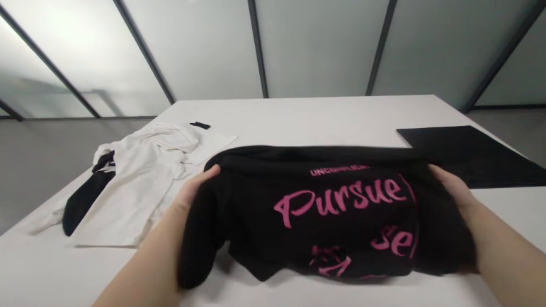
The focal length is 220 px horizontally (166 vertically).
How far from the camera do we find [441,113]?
81.6 centimetres

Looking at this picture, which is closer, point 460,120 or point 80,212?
point 80,212

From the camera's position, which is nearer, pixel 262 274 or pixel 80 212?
pixel 262 274

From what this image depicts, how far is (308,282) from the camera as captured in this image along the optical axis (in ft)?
1.13

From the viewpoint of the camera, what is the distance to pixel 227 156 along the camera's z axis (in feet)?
1.24

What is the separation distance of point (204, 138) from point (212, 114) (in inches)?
7.96

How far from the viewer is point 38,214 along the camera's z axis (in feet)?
1.75

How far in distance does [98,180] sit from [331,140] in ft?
2.12

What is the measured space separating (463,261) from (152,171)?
0.69 m

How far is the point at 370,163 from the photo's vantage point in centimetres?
36.2

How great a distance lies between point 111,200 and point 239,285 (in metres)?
0.37

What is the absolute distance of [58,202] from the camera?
0.54m

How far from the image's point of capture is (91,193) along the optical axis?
54.1cm

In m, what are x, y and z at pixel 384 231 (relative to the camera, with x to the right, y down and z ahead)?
(0.175, 0.162, 0.336)

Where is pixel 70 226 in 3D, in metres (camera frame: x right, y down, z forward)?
(-0.422, 0.202, 0.478)

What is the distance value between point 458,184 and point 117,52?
273.6 centimetres

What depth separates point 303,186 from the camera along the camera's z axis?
0.35 m

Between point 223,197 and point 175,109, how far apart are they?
0.82m

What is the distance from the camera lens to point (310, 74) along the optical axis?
1935 mm

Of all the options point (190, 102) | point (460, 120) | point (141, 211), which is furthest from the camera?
point (190, 102)

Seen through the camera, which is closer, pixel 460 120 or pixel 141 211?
pixel 141 211

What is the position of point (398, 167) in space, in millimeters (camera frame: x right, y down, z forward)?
(212, 31, 362)

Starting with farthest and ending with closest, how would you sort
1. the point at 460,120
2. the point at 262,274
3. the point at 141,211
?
the point at 460,120 → the point at 141,211 → the point at 262,274
